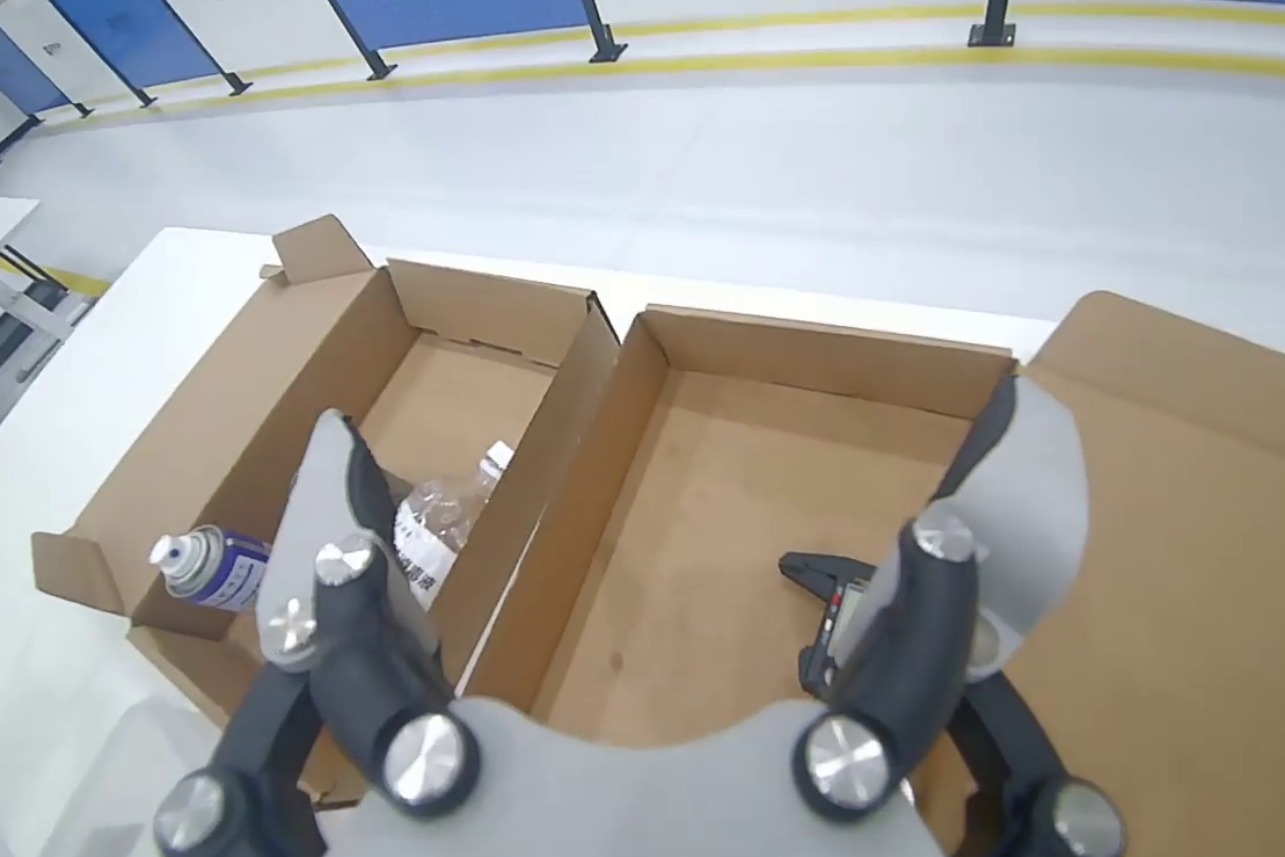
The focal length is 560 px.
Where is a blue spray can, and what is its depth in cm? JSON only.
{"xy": [202, 564], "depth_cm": 30.9}
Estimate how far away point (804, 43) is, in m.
2.031
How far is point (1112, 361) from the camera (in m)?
0.266
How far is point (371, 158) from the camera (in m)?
2.559
